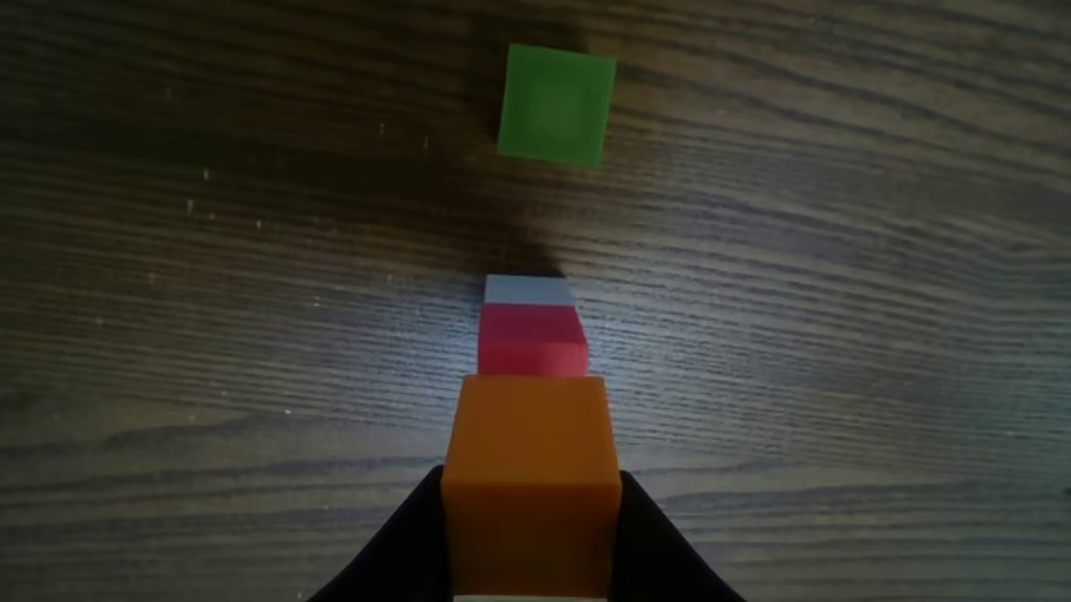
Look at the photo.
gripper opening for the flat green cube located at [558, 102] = 26mm
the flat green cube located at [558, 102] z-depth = 131mm
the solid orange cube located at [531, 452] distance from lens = 85mm
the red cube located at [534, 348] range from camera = 123mm
